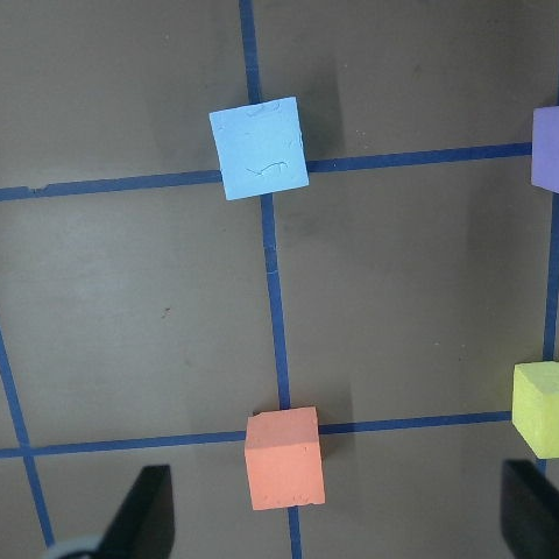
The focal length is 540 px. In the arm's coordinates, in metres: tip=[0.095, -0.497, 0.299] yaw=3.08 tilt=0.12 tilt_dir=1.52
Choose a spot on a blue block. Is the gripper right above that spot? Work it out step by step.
Blue block: at (256, 136)
Going straight down, the gripper lands at: (307, 267)
Gap right in the image ≈ -0.035 m
Gap up in the image ≈ 0.105 m
Image right, in the arm's axes = (cos(yaw), sin(yaw)) = (cos(3.08), sin(3.08)) = (-0.998, 0.062)
Image up, in the arm's axes = (-sin(yaw), cos(yaw)) = (-0.062, -0.998)
Move = gap right × image right + gap up × image up = -0.035 × (-0.998, 0.062) + 0.105 × (-0.062, -0.998) = (0.028, -0.107) m
Target = tip + move = (0.095, -0.497) + (0.028, -0.107) = (0.123, -0.604) m
Distance to move = √(0.028² + (-0.107)²) = 0.111 m
Lined up (within 0.02 m)? 0.111 ≥ 0.02, so no
